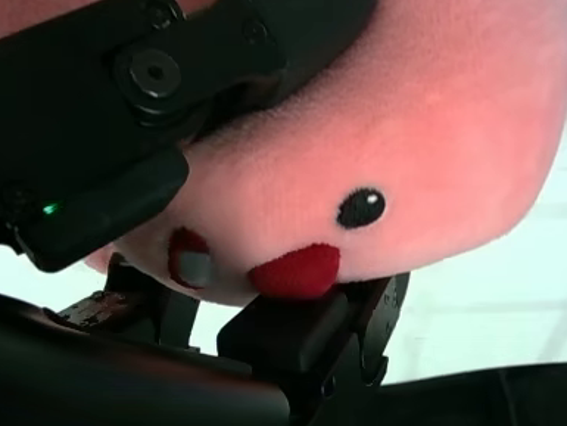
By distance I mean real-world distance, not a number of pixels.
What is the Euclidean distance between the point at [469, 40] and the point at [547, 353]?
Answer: 33.0 cm
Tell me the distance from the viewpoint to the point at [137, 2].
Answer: 8.0 cm
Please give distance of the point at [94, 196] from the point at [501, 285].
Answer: 27.3 cm
